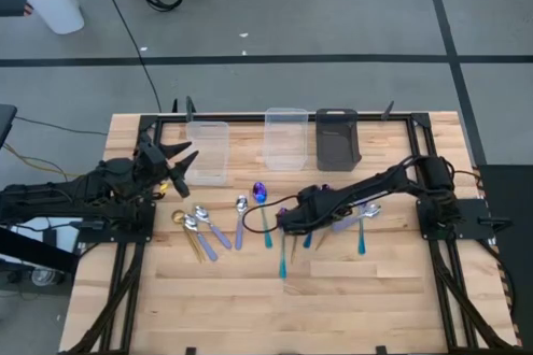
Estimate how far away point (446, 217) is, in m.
0.90
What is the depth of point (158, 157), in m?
0.76
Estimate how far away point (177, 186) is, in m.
0.79
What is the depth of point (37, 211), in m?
0.84
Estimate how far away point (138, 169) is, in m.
0.79
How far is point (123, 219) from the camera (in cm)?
89.6
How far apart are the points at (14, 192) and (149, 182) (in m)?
0.29
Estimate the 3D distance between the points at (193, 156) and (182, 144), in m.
0.04
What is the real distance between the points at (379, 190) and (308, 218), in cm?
19.1
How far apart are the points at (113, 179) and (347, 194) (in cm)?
49.0
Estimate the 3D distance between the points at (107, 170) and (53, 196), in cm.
17.0
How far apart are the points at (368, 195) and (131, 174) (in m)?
0.51
